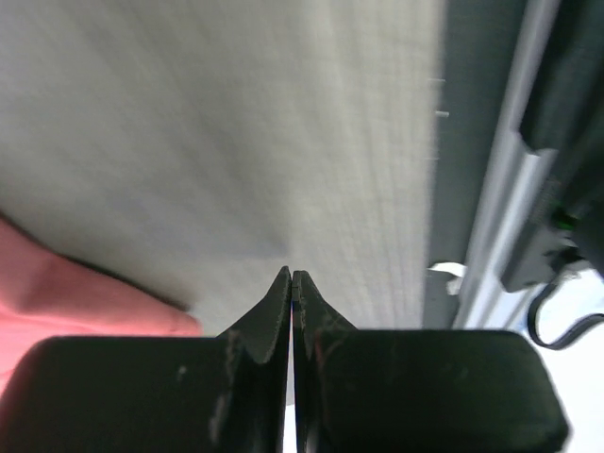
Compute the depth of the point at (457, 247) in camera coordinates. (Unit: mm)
219 millimeters

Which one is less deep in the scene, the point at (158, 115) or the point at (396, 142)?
the point at (158, 115)

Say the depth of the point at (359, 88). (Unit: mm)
100 millimeters

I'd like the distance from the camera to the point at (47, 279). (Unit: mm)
120 millimeters

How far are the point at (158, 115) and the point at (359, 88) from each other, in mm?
53 millimeters

